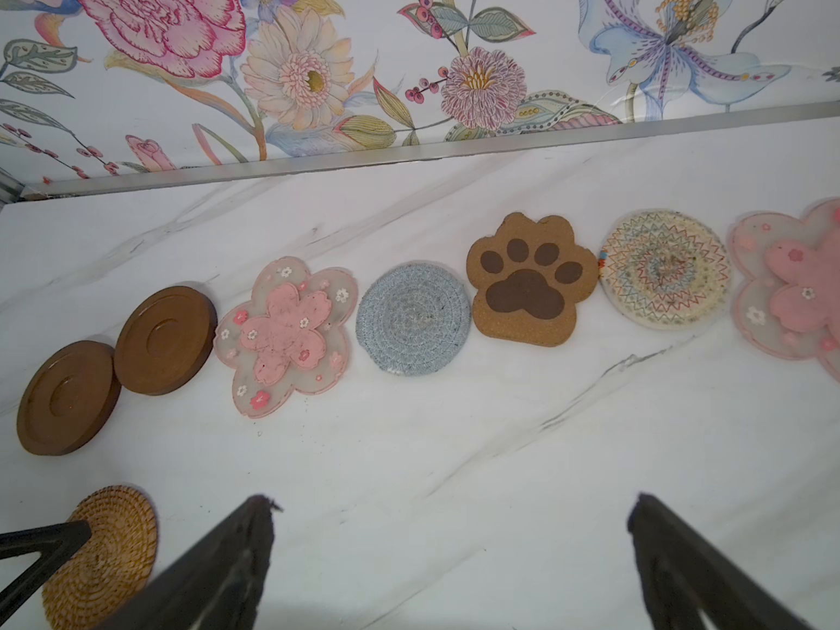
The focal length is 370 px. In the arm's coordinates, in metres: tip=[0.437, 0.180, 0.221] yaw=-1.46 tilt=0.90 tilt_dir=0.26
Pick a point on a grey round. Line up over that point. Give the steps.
Grey round: pixel (414, 319)
Where the gripper would land: (495, 493)
Error right in the picture ≈ -0.065 m
Error up in the picture ≈ 0.137 m
Picture right, in the arm's axes = (cos(yaw), sin(yaw)) = (cos(-1.46), sin(-1.46)) = (0.111, -0.994)
Picture up, in the arm's axes = (-sin(yaw), cos(yaw)) = (0.994, 0.111)
Move = error right · picture right + error up · picture up = -0.065 · (0.111, -0.994) + 0.137 · (0.994, 0.111) = (0.129, 0.080) m
Goal = tip + move = (0.437, 0.180) + (0.129, 0.080) = (0.566, 0.260) m
Length of the move = √(0.129² + 0.080²) = 0.152 m
Lined up already (within 0.02 m)? 0.152 ≥ 0.02, so no
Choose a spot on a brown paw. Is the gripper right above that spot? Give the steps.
Brown paw: pixel (529, 279)
Where the gripper would land: (495, 493)
Error right in the picture ≈ 0.042 m
Error up in the picture ≈ 0.164 m
Picture right, in the arm's axes = (cos(yaw), sin(yaw)) = (cos(-1.46), sin(-1.46)) = (0.111, -0.994)
Picture up, in the arm's axes = (-sin(yaw), cos(yaw)) = (0.994, 0.111)
Move = error right · picture right + error up · picture up = 0.042 · (0.111, -0.994) + 0.164 · (0.994, 0.111) = (0.168, -0.024) m
Goal = tip + move = (0.437, 0.180) + (0.168, -0.024) = (0.605, 0.156) m
Length of the move = √(0.168² + (-0.024)²) = 0.170 m
Lined up (within 0.02 m)? 0.170 ≥ 0.02, so no
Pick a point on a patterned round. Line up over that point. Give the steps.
Patterned round: pixel (665, 268)
Where the gripper would land: (495, 493)
Error right in the picture ≈ 0.157 m
Error up in the picture ≈ 0.162 m
Picture right, in the arm's axes = (cos(yaw), sin(yaw)) = (cos(-1.46), sin(-1.46)) = (0.111, -0.994)
Picture up, in the arm's axes = (-sin(yaw), cos(yaw)) = (0.994, 0.111)
Move = error right · picture right + error up · picture up = 0.157 · (0.111, -0.994) + 0.162 · (0.994, 0.111) = (0.178, -0.138) m
Goal = tip + move = (0.437, 0.180) + (0.178, -0.138) = (0.615, 0.042) m
Length of the move = √(0.178² + (-0.138)²) = 0.225 m
Lined up already (within 0.02 m)? 0.225 ≥ 0.02, so no
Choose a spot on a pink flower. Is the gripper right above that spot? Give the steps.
Pink flower: pixel (286, 333)
Where the gripper would land: (495, 493)
Error right in the picture ≈ -0.196 m
Error up in the picture ≈ 0.136 m
Picture right, in the arm's axes = (cos(yaw), sin(yaw)) = (cos(-1.46), sin(-1.46)) = (0.111, -0.994)
Picture up, in the arm's axes = (-sin(yaw), cos(yaw)) = (0.994, 0.111)
Move = error right · picture right + error up · picture up = -0.196 · (0.111, -0.994) + 0.136 · (0.994, 0.111) = (0.113, 0.210) m
Goal = tip + move = (0.437, 0.180) + (0.113, 0.210) = (0.550, 0.390) m
Length of the move = √(0.113² + 0.210²) = 0.238 m
Lined up (within 0.02 m)? 0.238 ≥ 0.02, so no
